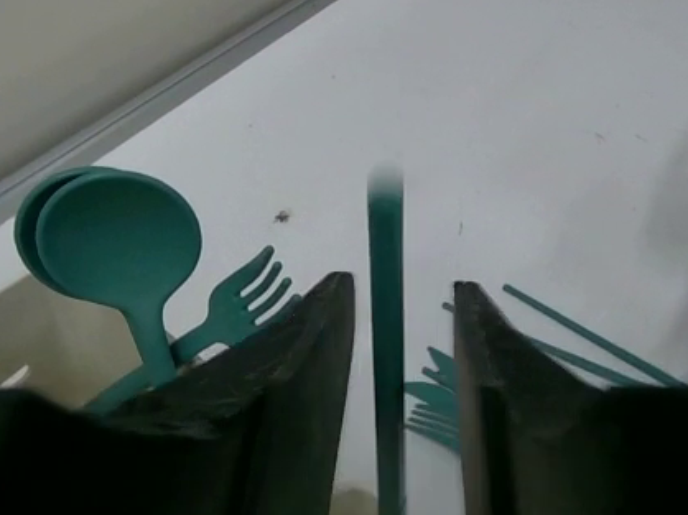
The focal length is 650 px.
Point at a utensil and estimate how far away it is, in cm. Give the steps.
Pixel: (117, 234)
Edges: (96, 302), (191, 211)
Apparent size = sqrt((191 - 96)^2 + (302 - 211)^2) = 132 px
True size ≈ 3.7 cm
Depth = focal length * true size / apparent size = 650 * 3.7 / 132 = 18.2 cm
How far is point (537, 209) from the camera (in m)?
0.500
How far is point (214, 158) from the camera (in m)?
0.498
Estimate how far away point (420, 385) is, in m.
0.397
